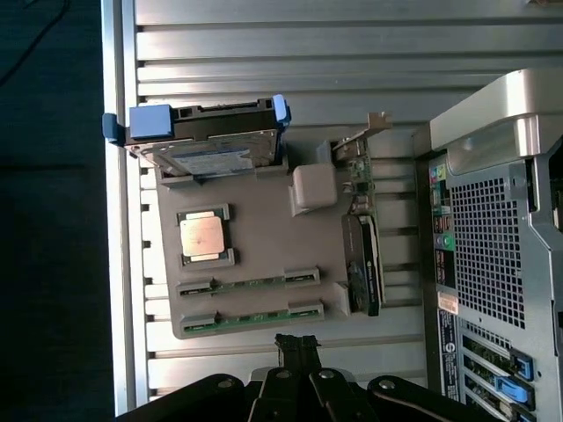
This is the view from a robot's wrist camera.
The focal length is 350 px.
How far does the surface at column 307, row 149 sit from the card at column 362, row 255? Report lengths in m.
0.137 m
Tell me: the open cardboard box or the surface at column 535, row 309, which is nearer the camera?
no open cardboard box visible
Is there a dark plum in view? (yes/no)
no
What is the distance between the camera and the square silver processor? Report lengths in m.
0.355 m
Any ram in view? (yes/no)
yes
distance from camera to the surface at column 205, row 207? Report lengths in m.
0.358 m
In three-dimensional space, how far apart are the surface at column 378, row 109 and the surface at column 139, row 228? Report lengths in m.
0.297 m
